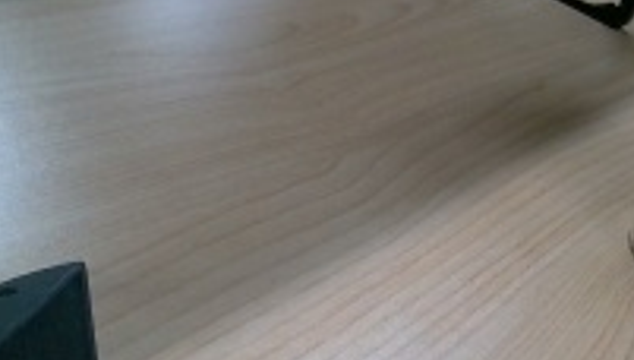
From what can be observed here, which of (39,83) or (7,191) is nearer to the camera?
(7,191)

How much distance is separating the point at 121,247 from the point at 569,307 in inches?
6.19

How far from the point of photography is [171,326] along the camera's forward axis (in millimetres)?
198

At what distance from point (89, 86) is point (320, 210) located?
113 mm

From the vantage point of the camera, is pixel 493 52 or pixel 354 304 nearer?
pixel 354 304

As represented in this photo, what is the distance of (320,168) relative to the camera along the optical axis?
0.281m

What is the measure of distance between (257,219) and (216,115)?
0.069 metres

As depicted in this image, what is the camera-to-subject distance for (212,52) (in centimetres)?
34.6

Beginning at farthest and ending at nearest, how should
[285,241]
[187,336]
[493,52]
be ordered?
[493,52] → [285,241] → [187,336]

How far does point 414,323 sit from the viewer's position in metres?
0.219

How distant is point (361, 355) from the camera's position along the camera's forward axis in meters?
0.203

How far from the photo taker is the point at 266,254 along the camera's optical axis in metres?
0.232

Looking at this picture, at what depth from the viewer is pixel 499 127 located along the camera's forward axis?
0.348m

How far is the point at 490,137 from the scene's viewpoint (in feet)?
1.105

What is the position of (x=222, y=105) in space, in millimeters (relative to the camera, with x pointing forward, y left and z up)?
(305, 41, 31)

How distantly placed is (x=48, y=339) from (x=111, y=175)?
17.7 centimetres

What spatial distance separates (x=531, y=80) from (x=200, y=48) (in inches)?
7.68

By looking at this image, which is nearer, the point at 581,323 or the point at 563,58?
the point at 581,323

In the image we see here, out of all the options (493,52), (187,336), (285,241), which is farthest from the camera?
(493,52)

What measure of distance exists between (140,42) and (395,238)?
0.539 feet

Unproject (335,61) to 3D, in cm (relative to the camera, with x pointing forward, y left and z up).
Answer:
(36.9, -1.0, 6.1)

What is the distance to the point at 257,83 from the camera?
0.328 m

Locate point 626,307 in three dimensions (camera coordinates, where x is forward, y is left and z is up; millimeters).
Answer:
(248, -117, -48)
